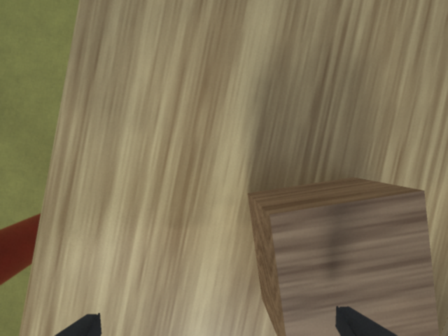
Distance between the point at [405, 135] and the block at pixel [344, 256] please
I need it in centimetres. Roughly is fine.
Around 10 cm

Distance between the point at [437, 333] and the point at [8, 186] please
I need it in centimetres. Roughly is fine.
Around 123 cm

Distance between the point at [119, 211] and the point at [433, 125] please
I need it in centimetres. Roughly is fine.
Around 18 cm

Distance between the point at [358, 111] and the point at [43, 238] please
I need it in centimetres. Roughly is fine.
Around 18 cm

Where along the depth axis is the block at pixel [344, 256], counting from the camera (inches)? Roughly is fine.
Around 5 in

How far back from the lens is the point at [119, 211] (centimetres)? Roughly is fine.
Around 18 cm

